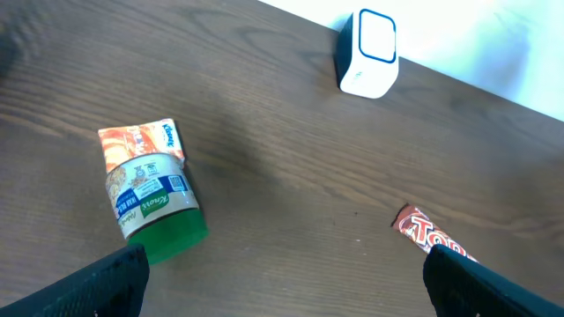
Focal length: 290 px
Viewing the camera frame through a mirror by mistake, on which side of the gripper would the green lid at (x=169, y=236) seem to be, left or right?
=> Right.
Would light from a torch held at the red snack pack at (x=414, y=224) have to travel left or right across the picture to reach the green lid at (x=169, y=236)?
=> Left.
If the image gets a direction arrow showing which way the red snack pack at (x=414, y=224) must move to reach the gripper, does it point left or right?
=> Left.
